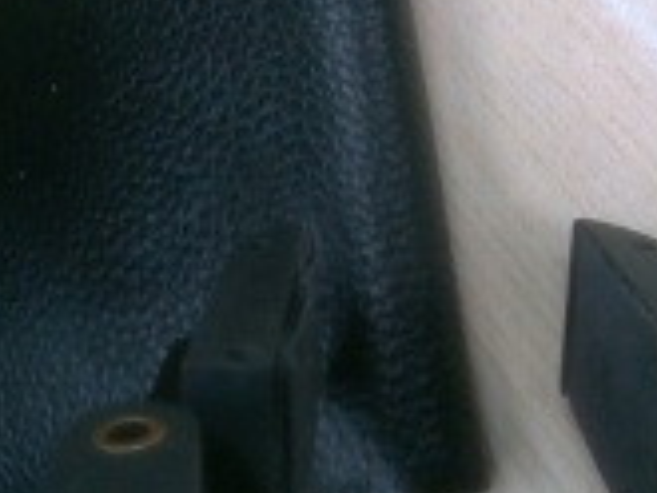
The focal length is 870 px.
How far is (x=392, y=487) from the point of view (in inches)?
4.50

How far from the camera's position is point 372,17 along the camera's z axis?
4.75 inches

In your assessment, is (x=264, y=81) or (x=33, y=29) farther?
(x=33, y=29)

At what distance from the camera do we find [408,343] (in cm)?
11.5

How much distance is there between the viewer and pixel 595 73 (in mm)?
121

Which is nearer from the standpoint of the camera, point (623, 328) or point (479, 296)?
point (623, 328)

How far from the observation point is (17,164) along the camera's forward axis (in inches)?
5.63

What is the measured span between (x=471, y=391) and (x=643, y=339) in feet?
0.154

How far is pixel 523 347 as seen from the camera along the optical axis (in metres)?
0.120

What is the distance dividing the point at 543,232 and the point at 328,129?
34 millimetres

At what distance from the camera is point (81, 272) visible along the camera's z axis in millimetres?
135

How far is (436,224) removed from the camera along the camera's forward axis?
120 millimetres

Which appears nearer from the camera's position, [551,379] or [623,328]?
[623,328]

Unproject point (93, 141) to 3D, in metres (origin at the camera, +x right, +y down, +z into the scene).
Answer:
(-0.036, -0.016, 0.136)

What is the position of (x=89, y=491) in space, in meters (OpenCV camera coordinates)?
(-0.017, 0.017, 0.063)

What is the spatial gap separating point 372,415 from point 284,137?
4.0 centimetres

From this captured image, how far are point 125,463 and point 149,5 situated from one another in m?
0.088
